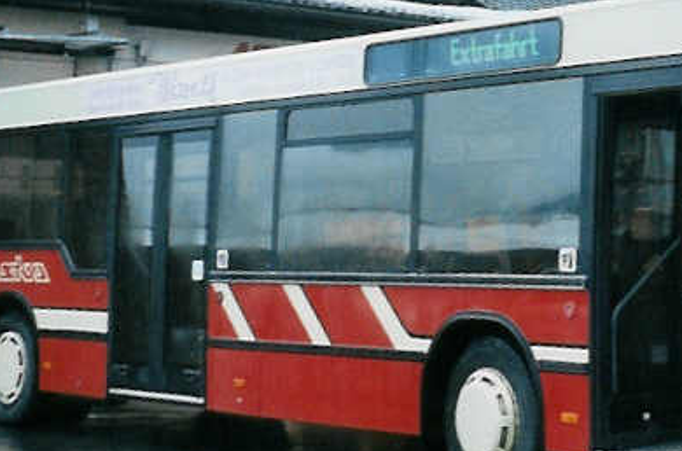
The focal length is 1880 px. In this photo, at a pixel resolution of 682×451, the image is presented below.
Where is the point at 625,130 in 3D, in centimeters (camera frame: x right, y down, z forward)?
(157, -53, 1034)

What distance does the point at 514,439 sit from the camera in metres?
10.7

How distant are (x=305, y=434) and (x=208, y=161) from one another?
3032 mm

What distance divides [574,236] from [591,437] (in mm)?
1097

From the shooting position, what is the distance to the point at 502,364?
428 inches

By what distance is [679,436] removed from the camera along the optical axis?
1029cm

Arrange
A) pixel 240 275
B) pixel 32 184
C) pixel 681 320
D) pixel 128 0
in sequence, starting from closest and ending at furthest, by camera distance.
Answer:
pixel 681 320, pixel 240 275, pixel 32 184, pixel 128 0

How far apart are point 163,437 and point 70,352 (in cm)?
102

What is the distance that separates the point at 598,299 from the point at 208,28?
1593cm

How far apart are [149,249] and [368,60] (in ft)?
10.1

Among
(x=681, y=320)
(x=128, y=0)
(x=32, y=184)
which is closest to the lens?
(x=681, y=320)

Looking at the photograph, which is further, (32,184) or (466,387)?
(32,184)

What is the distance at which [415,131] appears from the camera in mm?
11592

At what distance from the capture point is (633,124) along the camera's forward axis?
34.0 feet

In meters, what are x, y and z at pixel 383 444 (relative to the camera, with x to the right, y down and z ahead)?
(0.33, 1.69, 14.67)

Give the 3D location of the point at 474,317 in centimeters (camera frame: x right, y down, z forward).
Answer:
(78, 53, 1096)

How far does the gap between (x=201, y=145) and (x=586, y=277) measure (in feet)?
14.4

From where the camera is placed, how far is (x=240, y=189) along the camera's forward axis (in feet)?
43.5

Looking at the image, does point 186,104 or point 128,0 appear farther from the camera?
point 128,0

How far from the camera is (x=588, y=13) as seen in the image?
10386 millimetres

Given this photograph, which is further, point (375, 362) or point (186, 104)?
point (186, 104)

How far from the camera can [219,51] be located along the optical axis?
25.5 metres

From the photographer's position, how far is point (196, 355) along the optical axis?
1387cm
